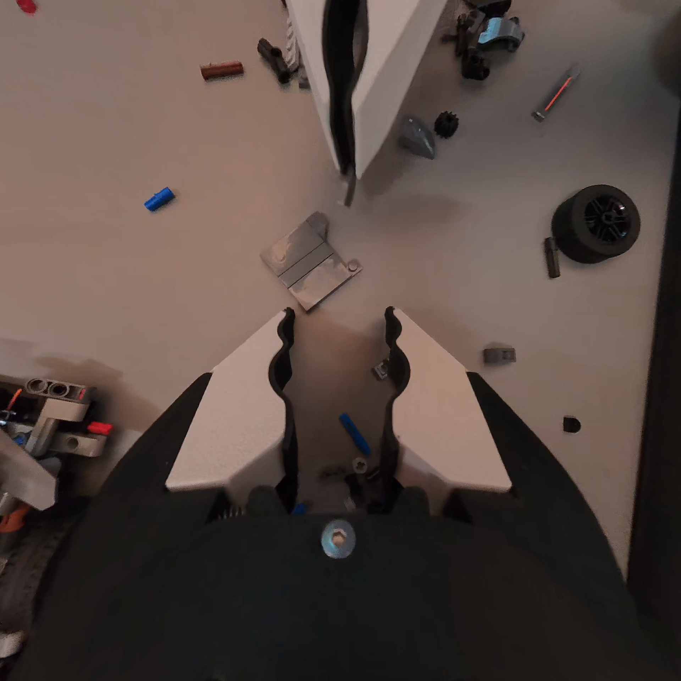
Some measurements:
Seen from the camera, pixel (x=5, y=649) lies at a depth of 109 millimeters.
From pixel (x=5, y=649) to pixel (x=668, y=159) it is 421 millimeters.
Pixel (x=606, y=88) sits 188 millimeters from the camera.
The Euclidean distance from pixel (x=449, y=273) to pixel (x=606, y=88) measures 170 millimeters.
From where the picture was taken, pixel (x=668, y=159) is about 185 millimeters away.
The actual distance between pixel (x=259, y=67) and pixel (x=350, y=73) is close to 112 millimeters.
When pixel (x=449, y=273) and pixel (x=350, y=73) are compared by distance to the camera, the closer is pixel (x=350, y=73).
